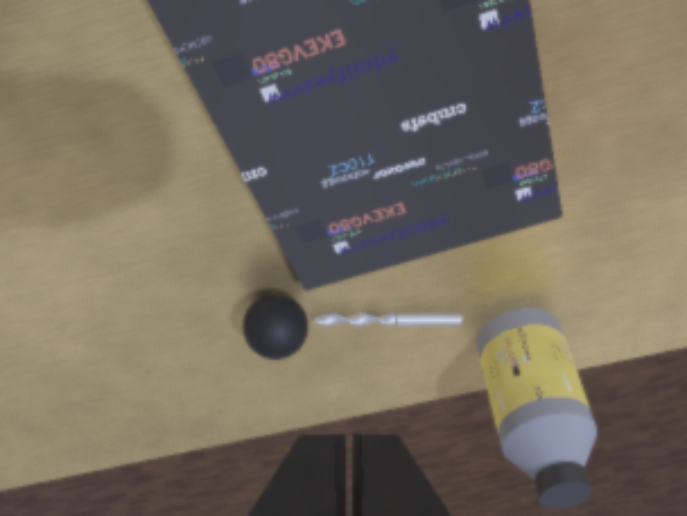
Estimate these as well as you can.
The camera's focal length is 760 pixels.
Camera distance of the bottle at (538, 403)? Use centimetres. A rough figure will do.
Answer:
Approx. 44 cm
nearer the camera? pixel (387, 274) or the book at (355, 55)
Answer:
The book at (355, 55)
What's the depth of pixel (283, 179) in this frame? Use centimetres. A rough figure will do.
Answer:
Approx. 39 cm
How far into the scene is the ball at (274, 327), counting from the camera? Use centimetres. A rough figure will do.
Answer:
Approx. 44 cm
